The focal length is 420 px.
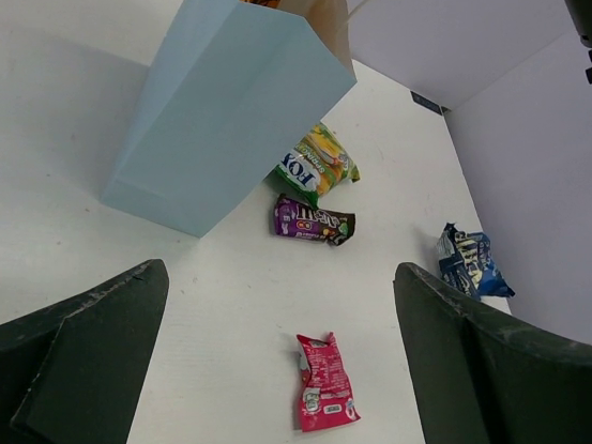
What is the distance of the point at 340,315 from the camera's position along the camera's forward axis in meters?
0.545

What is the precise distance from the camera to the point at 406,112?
2.931ft

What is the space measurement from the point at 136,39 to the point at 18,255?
0.315m

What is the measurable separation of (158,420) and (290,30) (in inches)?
13.15

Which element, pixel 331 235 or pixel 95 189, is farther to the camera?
pixel 331 235

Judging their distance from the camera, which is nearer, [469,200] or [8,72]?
[8,72]

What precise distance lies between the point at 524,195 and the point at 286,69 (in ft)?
2.554

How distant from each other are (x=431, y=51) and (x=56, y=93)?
722mm

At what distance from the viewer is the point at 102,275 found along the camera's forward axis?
0.388m

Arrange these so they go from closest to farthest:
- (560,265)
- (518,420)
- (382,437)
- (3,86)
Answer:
1. (518,420)
2. (3,86)
3. (382,437)
4. (560,265)

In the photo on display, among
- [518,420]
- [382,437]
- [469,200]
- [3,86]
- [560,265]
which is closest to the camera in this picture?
[518,420]

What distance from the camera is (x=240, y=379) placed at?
16.83 inches

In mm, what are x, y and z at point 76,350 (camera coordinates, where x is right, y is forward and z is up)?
(-47, 90, -28)

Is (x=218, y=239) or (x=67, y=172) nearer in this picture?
(x=67, y=172)

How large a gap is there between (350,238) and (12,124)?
0.431 metres

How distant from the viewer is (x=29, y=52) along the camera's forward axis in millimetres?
434

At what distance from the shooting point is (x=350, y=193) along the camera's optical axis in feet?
2.169

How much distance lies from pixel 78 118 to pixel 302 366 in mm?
360

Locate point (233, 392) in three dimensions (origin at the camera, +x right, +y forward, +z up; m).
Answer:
(-0.062, 0.418, -0.170)

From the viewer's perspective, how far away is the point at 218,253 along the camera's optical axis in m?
0.473

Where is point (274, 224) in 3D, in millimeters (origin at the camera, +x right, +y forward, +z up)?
(-27, 538, -3)

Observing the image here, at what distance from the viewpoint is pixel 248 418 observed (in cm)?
41.6

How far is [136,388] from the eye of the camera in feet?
0.404
